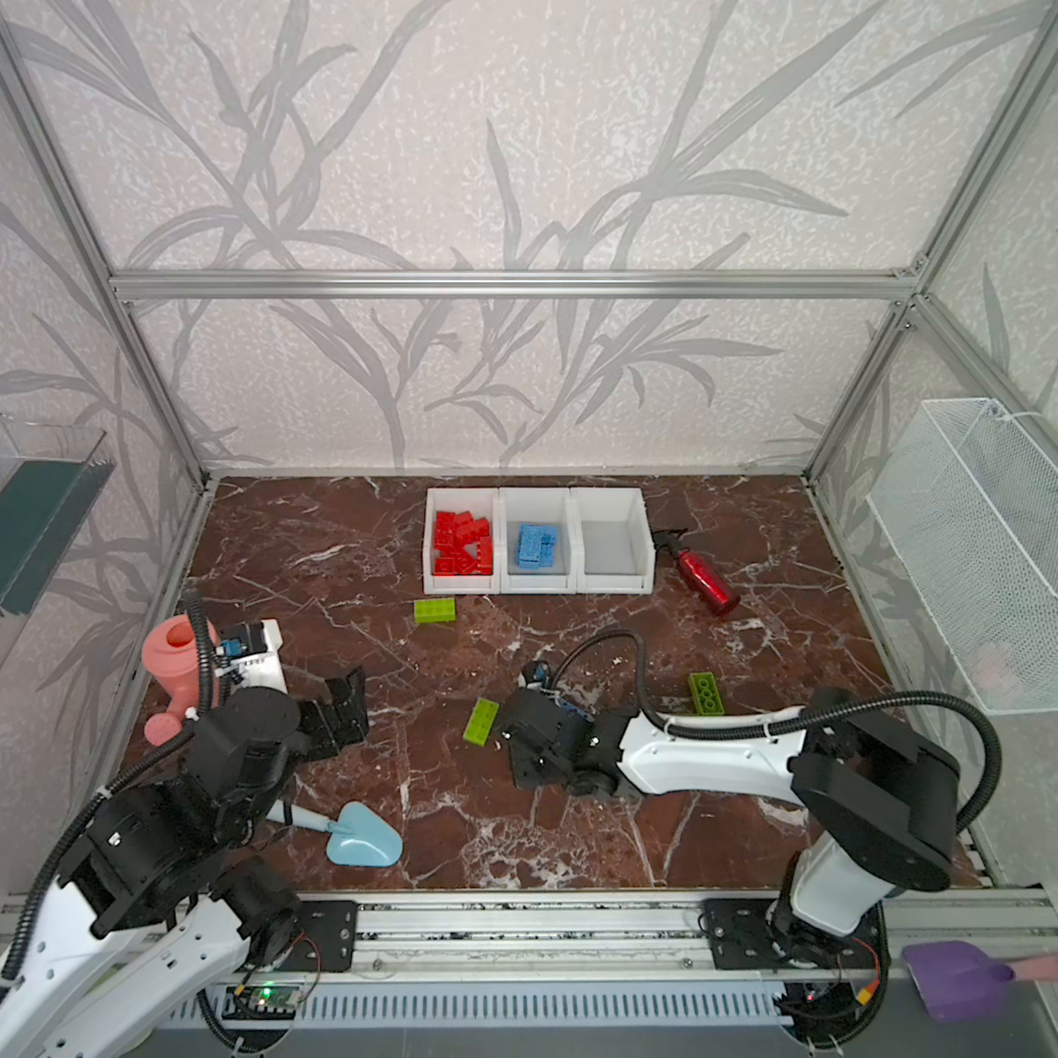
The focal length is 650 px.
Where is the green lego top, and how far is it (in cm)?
(426, 612), 101.8 cm
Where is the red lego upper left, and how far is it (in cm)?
(466, 550), 109.3 cm
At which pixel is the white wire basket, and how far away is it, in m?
(1005, 593), 0.809 m
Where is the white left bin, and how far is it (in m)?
(475, 501), 1.106 m
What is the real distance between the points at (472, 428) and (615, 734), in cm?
70.1
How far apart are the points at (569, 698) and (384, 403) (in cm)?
59.7
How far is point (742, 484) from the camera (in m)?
1.223
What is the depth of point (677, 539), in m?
1.109
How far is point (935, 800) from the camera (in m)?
0.461
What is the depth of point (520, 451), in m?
1.242
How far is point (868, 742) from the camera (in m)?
0.506
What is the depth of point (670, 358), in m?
1.087
